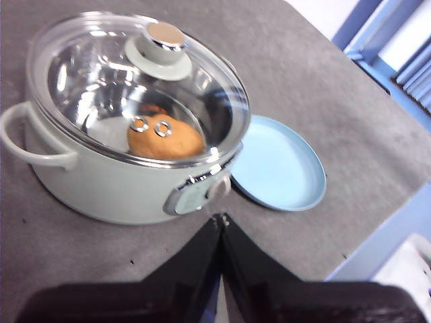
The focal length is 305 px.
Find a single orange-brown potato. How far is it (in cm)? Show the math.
Position in the image: (165, 139)
Edges: (127, 136), (201, 136)
Span in pixels = 201 - 127 = 74 px
True span ~ 8.8 cm
Depth = focal length * true span / span in pixels = 305 * 8.8 / 74 = 36.3 cm
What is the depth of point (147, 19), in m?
0.40
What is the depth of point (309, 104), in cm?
72.4
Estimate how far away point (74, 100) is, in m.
0.37
